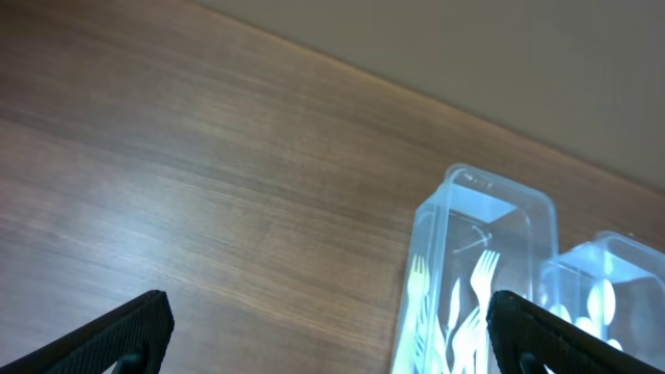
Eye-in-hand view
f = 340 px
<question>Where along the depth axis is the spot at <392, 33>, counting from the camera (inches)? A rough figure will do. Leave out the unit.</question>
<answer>18</answer>
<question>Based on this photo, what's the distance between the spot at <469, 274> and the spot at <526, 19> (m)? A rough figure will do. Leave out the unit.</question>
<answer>0.31</answer>
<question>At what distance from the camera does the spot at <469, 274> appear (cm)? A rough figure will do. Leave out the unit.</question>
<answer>43</answer>
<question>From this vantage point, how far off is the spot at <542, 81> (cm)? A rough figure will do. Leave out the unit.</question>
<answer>46</answer>
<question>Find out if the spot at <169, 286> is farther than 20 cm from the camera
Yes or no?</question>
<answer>yes</answer>
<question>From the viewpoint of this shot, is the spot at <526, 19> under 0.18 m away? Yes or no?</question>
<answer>no</answer>
